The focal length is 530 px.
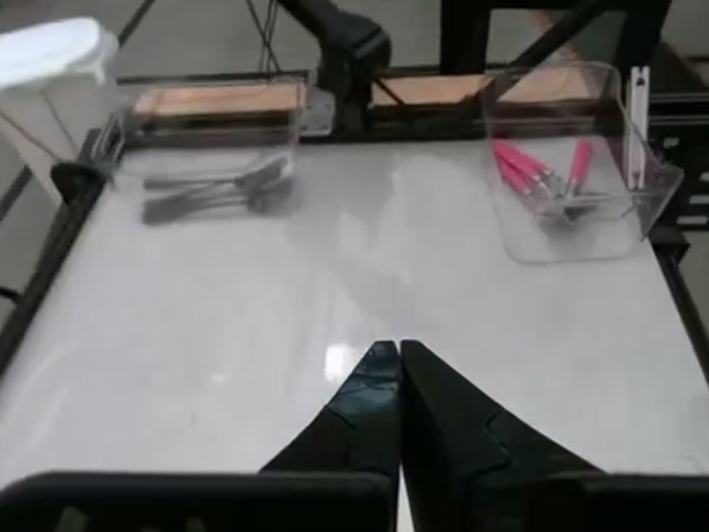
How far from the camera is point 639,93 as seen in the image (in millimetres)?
681

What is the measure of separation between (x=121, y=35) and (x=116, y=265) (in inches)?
116.90

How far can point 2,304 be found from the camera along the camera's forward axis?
5.243ft

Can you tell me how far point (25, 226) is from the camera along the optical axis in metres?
2.05

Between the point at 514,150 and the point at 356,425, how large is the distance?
28.58 inches

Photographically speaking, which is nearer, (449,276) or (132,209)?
(449,276)

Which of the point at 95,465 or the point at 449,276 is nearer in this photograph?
the point at 95,465

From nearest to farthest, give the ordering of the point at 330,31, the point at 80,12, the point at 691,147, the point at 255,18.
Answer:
the point at 330,31 → the point at 691,147 → the point at 255,18 → the point at 80,12

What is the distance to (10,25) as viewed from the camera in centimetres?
334.1

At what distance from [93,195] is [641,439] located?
72.9 cm

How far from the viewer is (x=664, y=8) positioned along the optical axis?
0.62 meters

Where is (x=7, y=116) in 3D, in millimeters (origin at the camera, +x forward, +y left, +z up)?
(1625, 1086, 466)

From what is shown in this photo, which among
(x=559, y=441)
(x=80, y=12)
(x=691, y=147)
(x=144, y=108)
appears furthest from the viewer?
(x=80, y=12)

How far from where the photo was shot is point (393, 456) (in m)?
0.06

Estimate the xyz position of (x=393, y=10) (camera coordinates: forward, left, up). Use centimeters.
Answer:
(299.9, -21.8, 143.0)

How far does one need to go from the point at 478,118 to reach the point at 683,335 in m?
0.40

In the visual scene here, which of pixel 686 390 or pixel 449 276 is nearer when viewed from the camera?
pixel 686 390

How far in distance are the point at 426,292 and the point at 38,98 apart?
1.58 m

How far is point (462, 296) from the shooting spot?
0.59 meters

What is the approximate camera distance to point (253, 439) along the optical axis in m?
0.49

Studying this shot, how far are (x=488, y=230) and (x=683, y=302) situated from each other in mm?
221

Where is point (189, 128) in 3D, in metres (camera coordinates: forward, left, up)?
(0.826, 0.258, 0.215)

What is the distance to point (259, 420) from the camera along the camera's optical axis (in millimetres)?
505
